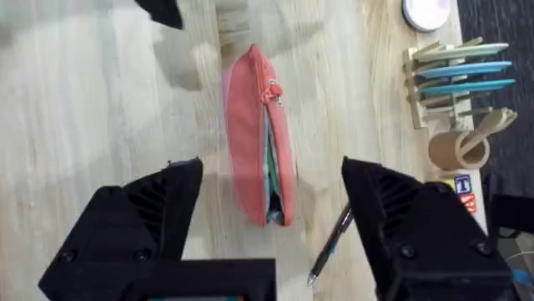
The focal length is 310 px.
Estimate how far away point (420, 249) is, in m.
0.107
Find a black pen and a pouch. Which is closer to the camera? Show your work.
Black pen: at (344, 221), depth ~ 45.6 cm
Pouch: at (256, 122), depth ~ 36.1 cm
Compare the depths: 36.1 < 45.6
Closer: pouch
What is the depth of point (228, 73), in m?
0.425
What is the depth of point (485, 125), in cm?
42.1
